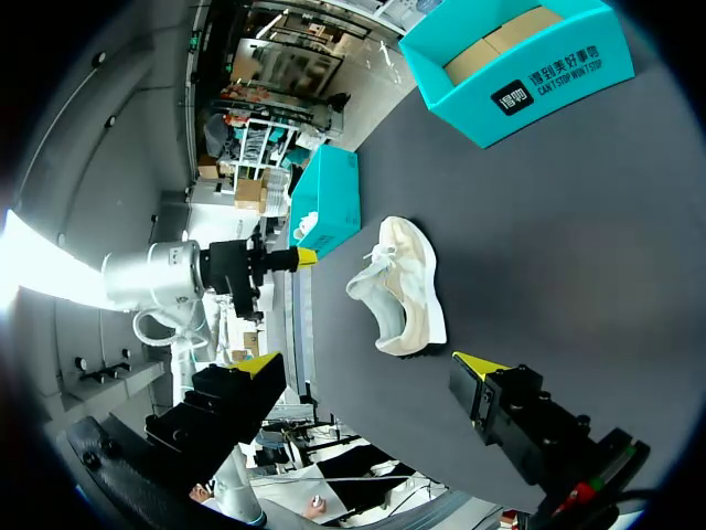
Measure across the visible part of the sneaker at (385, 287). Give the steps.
Real size: about 15.6 cm
Edge pixels: (348, 293), (433, 281)
Apparent size = sqrt((433 - 348)^2 + (293 - 281)^2) = 86 px
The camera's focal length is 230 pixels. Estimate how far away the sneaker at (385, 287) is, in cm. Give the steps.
Distance = focal length * real size / apparent size = 230 * 15.6 / 86 = 41.7 cm
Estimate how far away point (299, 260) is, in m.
0.361
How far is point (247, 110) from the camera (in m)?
2.261
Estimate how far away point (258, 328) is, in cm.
417.2
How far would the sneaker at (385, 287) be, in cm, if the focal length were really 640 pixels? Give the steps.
Distance = focal length * real size / apparent size = 640 * 15.6 / 86 = 116.1 cm
